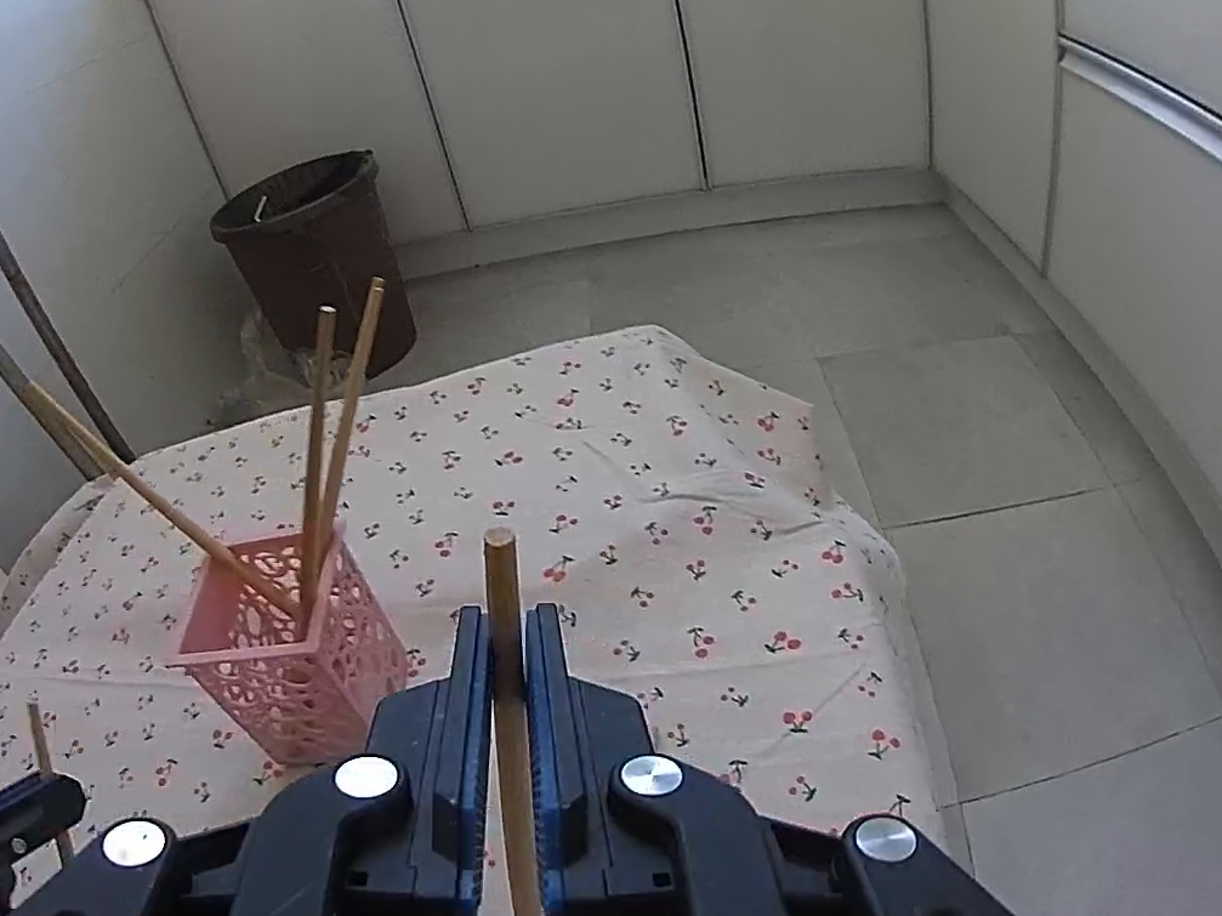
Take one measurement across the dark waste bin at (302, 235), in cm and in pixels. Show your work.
Actual size ≈ 21.3 cm
Opposite edges: (251, 288), (395, 254)
Apparent size = √((395 - 251)² + (288 - 254)²) = 148 px
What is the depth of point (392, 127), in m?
1.10
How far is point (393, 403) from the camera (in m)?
0.56
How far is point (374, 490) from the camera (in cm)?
49.1
